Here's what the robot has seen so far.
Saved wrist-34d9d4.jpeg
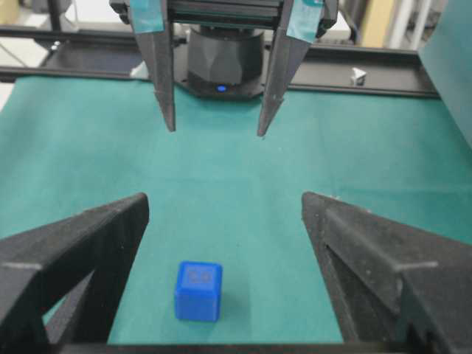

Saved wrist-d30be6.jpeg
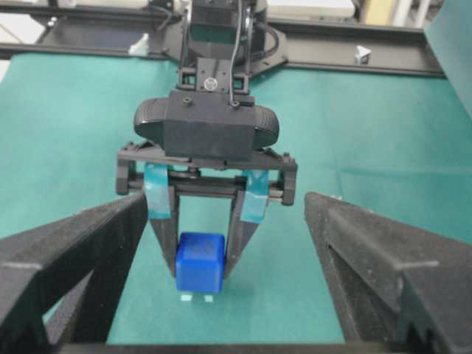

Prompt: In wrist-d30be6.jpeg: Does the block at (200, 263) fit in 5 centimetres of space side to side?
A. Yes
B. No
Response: A. Yes

